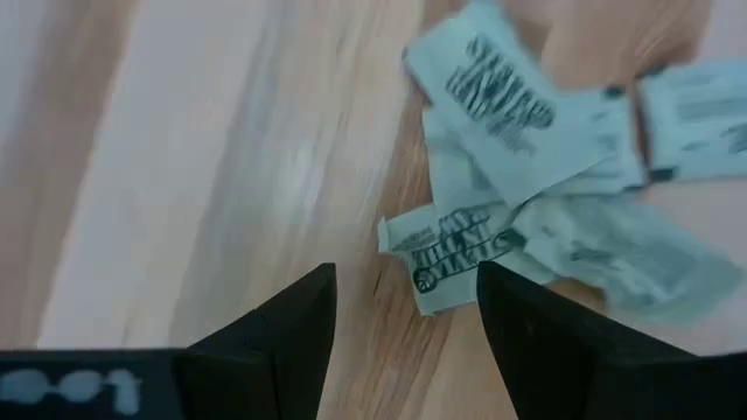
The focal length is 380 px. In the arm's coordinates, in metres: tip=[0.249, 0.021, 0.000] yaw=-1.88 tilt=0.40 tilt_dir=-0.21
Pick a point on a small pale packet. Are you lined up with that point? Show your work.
Small pale packet: at (693, 95)
Where the gripper would land: (410, 278)
Gap right in the image ≈ 0.083 m
Gap up in the image ≈ 0.053 m
Image right, in the arm's axes = (cos(yaw), sin(yaw)) = (cos(-1.88), sin(-1.88)) = (-0.304, -0.953)
Image up, in the arm's axes = (-sin(yaw), cos(yaw)) = (0.953, -0.304)
Move = gap right × image right + gap up × image up = 0.083 × (-0.304, -0.953) + 0.053 × (0.953, -0.304) = (0.025, -0.095) m
Goal = tip + move = (0.249, 0.021) + (0.025, -0.095) = (0.274, -0.074) m
Distance to move = √(0.025² + (-0.095)²) = 0.098 m
Lined up (within 0.02 m)? 0.098 ≥ 0.02, so no
